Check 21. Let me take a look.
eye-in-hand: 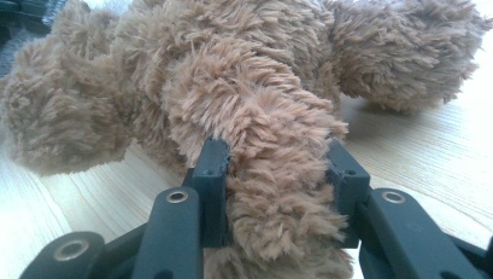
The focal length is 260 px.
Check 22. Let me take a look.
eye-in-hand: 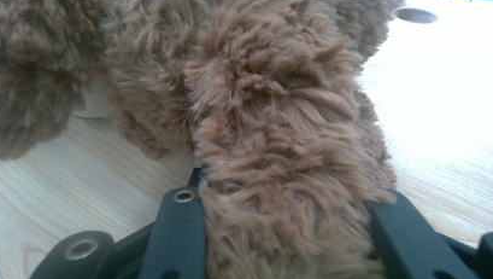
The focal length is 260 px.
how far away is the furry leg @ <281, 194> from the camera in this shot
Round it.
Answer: 7cm
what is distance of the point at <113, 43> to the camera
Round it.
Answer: 9cm
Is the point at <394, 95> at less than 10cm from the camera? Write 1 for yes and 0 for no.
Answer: 0
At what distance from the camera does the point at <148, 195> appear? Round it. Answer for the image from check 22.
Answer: 15cm
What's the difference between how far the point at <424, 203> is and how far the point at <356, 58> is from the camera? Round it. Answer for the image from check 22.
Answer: 7cm
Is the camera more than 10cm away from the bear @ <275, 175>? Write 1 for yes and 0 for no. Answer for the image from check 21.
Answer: 0
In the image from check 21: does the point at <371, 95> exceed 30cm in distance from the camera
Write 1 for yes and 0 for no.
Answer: 0
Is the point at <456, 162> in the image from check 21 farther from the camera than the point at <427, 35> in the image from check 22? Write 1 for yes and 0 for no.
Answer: 0
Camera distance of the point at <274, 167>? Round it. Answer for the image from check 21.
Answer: 8cm
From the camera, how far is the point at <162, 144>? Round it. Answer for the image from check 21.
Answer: 12cm
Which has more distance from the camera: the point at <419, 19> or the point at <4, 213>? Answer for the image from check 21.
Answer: the point at <4, 213>
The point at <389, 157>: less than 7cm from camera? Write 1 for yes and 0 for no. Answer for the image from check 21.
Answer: 0
